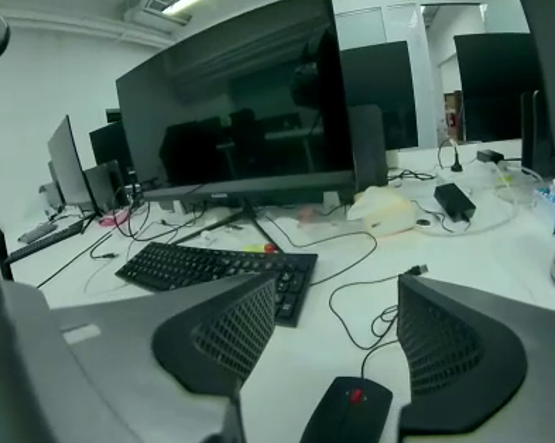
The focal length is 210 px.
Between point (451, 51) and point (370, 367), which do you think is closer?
point (370, 367)

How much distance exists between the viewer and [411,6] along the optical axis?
1.38m

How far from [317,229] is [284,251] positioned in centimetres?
10.2

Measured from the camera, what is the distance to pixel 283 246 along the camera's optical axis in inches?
18.14

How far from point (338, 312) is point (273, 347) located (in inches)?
3.77

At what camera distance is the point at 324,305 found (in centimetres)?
30.1

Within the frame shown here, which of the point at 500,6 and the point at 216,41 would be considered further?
the point at 500,6

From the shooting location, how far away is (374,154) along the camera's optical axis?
1.574 ft

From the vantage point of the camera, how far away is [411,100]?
0.51 metres

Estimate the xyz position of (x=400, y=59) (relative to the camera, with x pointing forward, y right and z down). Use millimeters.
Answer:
(461, 363, -498)

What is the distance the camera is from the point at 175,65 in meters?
0.38

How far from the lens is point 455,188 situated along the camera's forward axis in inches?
14.24

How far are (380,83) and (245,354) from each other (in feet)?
2.40

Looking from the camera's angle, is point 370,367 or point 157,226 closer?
point 370,367

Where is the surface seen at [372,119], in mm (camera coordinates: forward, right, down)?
(442, 225, -248)

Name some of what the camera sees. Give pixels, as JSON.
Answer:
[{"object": "black computer mouse", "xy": [346, 431]}]

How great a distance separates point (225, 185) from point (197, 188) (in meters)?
0.09

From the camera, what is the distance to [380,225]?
0.41 meters
